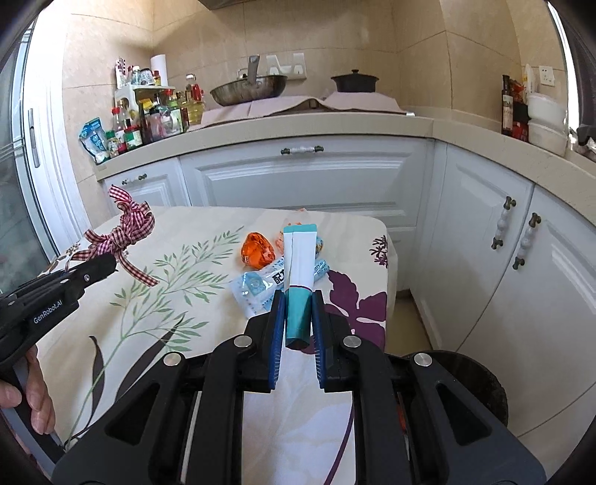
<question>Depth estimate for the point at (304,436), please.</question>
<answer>~12.0 centimeters</answer>
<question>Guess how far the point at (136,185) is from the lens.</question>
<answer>~65.4 centimeters</answer>
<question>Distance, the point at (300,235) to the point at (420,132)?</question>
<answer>~61.3 centimeters</answer>
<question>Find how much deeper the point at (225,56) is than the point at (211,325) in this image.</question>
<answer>~63.9 centimeters</answer>
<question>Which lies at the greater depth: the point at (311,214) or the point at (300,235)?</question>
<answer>The point at (311,214)</answer>
